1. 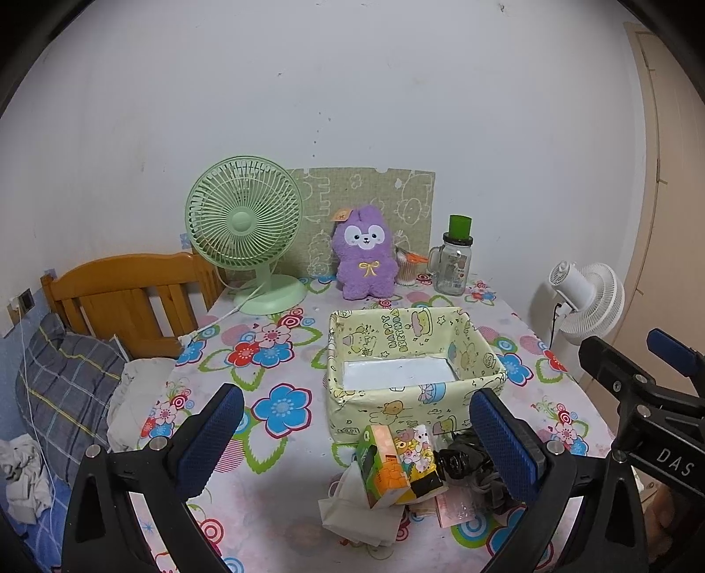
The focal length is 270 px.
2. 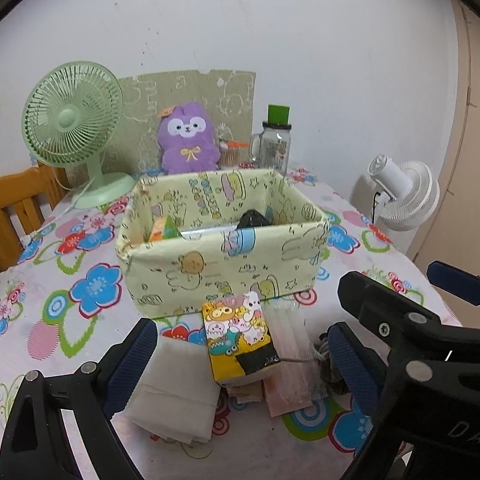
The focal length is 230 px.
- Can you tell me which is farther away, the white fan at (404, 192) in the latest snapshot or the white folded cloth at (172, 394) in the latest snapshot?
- The white fan, I'd say.
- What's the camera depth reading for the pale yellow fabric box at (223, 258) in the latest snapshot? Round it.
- Approximately 18cm.
